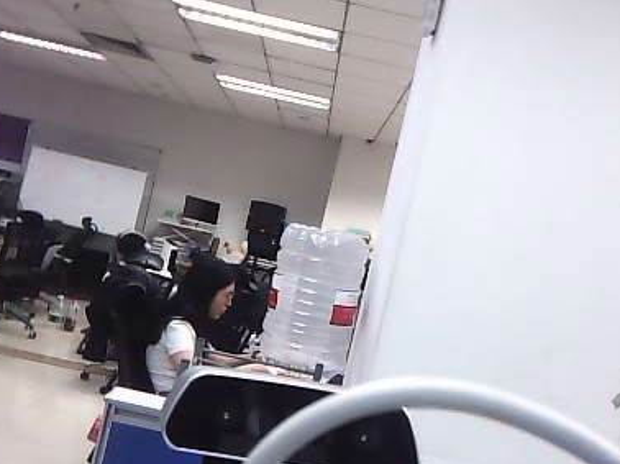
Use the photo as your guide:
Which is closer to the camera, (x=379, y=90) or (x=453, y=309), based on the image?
(x=453, y=309)

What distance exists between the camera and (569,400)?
5.441 ft

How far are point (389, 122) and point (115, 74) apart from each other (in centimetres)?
193.3

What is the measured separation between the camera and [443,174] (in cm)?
172.4

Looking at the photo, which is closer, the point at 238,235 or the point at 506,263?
the point at 506,263

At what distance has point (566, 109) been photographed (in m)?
1.686

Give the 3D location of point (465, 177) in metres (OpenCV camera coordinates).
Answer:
(0.354, -0.123, 1.715)

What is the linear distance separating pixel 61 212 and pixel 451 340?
3928 millimetres

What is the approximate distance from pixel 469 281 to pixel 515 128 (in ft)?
1.179

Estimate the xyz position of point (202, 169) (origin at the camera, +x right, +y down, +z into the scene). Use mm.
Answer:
(-742, -430, 5149)

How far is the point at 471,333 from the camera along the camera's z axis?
5.543 feet

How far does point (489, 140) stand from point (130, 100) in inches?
154.73

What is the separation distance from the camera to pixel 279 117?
201.50 inches

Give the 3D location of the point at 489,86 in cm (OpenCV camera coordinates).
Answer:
(40.8, -33.2, 171.9)

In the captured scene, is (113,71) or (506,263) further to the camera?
(113,71)

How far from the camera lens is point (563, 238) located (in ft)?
5.485

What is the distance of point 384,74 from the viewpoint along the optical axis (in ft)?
16.615

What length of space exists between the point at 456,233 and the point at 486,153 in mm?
194

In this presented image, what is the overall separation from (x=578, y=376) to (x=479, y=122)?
61.0 cm

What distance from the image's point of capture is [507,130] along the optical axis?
1705 mm

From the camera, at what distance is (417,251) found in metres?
1.719
